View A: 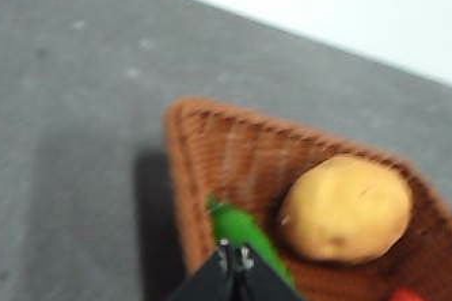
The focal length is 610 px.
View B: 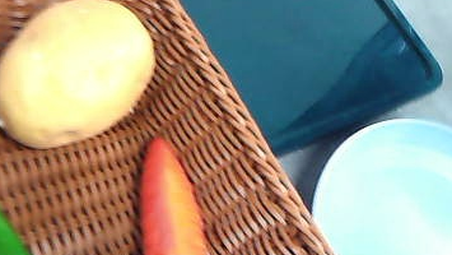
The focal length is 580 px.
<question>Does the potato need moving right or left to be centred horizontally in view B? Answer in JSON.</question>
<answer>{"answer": "right"}</answer>
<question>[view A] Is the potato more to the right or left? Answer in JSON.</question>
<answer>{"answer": "right"}</answer>
